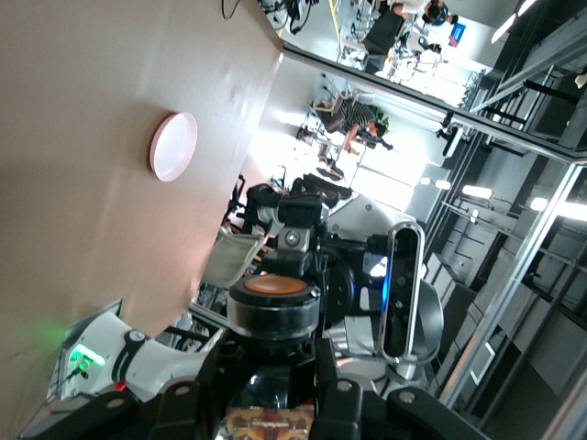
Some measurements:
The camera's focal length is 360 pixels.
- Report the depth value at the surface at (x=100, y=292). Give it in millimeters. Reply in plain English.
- Roughly 885 mm.
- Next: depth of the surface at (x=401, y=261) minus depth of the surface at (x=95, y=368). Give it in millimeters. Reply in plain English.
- About -596 mm.
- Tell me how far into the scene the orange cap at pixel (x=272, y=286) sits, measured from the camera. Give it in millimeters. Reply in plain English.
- Its depth is about 151 mm.
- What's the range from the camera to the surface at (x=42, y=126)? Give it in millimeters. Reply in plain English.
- Somewhere near 548 mm.
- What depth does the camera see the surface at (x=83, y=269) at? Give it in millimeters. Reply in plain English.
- Roughly 785 mm from the viewpoint.
